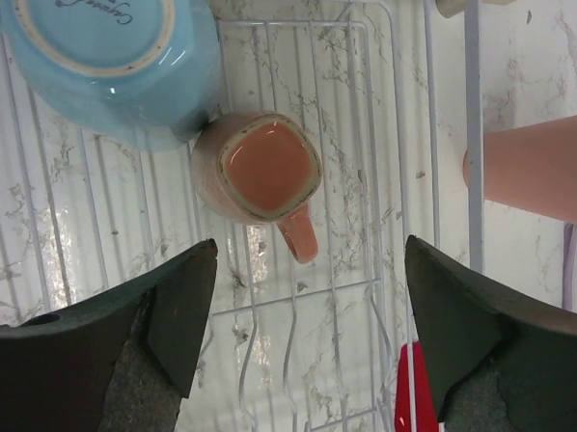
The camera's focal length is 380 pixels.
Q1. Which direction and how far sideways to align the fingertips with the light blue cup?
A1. left by 6 cm

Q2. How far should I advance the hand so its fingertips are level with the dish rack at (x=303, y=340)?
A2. 3 cm

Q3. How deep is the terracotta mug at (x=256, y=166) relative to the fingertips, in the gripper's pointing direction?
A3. 3 cm

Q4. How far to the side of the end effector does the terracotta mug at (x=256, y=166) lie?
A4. left by 2 cm

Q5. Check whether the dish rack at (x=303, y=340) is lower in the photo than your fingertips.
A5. yes

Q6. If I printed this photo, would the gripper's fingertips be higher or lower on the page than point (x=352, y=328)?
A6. higher

